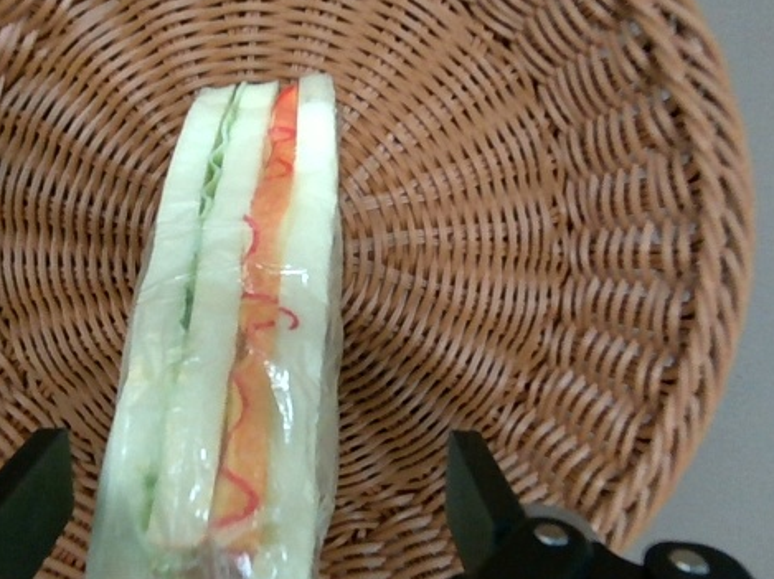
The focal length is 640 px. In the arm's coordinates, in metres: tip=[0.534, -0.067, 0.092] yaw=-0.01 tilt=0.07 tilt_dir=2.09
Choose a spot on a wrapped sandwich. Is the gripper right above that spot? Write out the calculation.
Wrapped sandwich: at (233, 360)
Going straight down, the gripper lands at: (263, 441)
Offset right in the image ≈ -0.005 m
Offset up in the image ≈ 0.025 m
Image right, in the arm's axes = (cos(yaw), sin(yaw)) = (cos(-0.01), sin(-0.01)) = (1.000, -0.010)
Image up, in the arm's axes = (-sin(yaw), cos(yaw)) = (0.010, 1.000)
Move = offset right × image right + offset up × image up = -0.005 × (1.000, -0.010) + 0.025 × (0.010, 1.000) = (-0.005, 0.025) m
Goal = tip + move = (0.534, -0.067) + (-0.005, 0.025) = (0.529, -0.042) m
Distance to move = √((-0.005)² + 0.025²) = 0.025 m
Lined up (within 0.02 m)? 0.025 ≥ 0.02, so no
